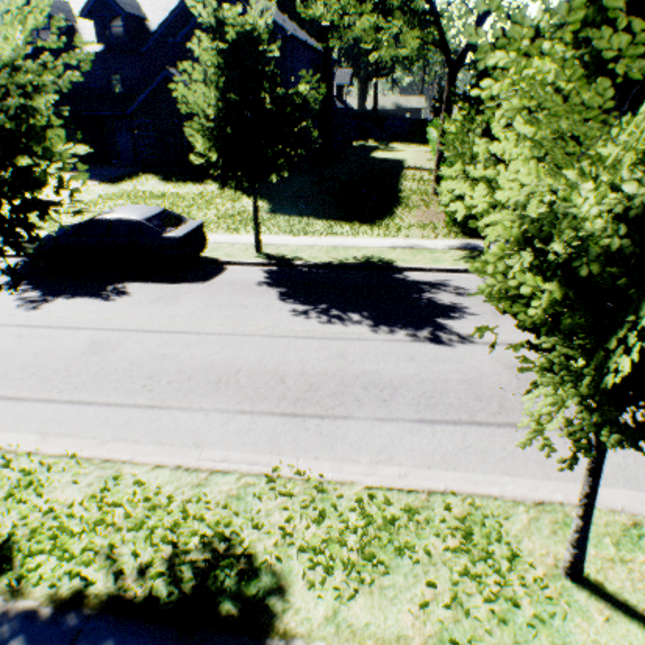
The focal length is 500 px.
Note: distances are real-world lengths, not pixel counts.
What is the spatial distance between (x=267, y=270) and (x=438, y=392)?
7654 millimetres

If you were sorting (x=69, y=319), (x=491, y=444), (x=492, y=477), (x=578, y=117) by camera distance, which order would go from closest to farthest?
(x=578, y=117)
(x=492, y=477)
(x=491, y=444)
(x=69, y=319)

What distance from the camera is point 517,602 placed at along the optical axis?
457 centimetres

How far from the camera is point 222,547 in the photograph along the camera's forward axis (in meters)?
5.34

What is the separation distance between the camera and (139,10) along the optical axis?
31.9 meters

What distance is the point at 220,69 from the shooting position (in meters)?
13.2

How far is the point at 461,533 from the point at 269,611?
6.79ft

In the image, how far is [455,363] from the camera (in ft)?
29.5

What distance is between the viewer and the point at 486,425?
23.9 feet

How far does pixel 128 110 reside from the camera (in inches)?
1152

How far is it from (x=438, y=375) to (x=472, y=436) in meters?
1.71

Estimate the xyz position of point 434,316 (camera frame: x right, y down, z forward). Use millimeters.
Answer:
(2515, -171, 11009)

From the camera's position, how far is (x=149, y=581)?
501 cm

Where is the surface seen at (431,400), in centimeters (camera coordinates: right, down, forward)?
(174, 121, 792)

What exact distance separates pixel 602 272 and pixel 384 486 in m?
3.99

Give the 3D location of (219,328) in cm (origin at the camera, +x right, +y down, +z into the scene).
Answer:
(-216, 10, 1069)

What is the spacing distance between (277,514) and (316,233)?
1390 centimetres

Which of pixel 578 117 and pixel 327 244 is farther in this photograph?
pixel 327 244

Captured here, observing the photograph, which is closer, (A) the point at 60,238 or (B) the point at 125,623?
(B) the point at 125,623

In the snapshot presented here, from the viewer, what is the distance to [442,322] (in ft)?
35.1

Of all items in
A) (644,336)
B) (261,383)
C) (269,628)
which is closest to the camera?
(644,336)

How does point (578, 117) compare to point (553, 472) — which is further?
point (553, 472)

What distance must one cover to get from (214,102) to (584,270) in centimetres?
1312
